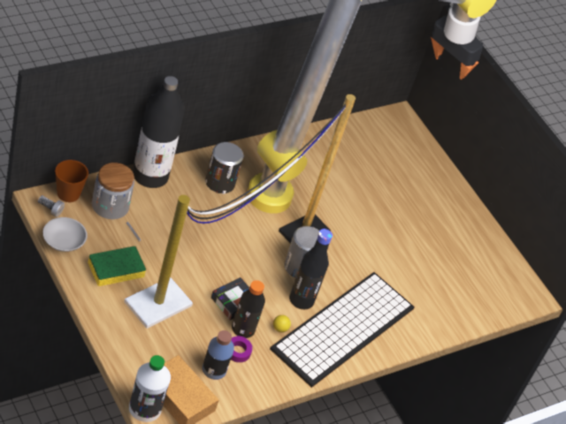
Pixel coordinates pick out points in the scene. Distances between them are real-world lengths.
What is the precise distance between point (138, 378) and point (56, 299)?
34.76 inches

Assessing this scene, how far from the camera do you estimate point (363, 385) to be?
427.3cm

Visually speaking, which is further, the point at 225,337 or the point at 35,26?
the point at 35,26

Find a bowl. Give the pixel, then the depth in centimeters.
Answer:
(65, 234), 324.8 centimeters

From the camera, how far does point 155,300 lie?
10.354 feet

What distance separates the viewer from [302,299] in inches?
127.16

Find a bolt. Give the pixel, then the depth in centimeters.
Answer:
(52, 205), 326.7 centimeters

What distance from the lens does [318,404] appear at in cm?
419.2

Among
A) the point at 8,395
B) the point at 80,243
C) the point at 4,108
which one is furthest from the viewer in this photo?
the point at 4,108

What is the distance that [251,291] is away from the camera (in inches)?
121.00

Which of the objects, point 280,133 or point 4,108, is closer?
point 280,133

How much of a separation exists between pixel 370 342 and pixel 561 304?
51.2cm

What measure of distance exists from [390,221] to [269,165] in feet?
1.179

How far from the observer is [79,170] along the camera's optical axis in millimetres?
3317

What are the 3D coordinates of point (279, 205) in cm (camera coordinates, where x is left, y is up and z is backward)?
(0.9, 1.6, -341.4)

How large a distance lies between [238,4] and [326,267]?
92.23 inches

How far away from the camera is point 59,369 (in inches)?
156.79

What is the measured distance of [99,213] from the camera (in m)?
3.300

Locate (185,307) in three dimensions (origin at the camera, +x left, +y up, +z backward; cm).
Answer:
(21.6, -21.2, -317.8)
